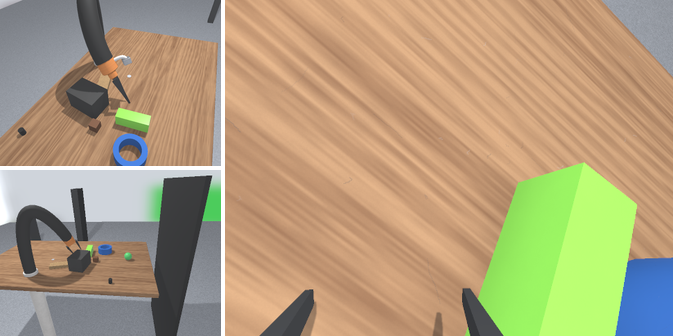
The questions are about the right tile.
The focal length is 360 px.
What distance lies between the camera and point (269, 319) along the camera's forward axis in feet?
0.50

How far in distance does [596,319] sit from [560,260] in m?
0.03

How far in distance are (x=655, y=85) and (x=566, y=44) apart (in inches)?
4.50

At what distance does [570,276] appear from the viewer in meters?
0.18

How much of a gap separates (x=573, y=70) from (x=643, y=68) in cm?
10.1

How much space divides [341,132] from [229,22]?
8.0 centimetres

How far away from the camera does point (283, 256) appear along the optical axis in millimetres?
162

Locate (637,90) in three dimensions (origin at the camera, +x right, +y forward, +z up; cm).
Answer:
(17.1, 35.4, 7.1)

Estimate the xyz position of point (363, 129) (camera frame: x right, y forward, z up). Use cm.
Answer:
(-4.8, 20.0, 2.2)

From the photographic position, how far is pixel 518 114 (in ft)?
0.87

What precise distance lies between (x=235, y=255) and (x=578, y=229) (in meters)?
0.16

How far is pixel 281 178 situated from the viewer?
170mm

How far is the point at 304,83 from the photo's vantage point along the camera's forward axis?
188 millimetres

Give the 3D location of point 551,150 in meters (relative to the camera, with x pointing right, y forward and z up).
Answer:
(0.072, 0.274, 0.013)

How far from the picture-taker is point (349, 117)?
0.647 feet

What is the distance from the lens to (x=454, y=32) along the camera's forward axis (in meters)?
0.25

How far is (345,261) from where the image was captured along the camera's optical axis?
17.7 centimetres
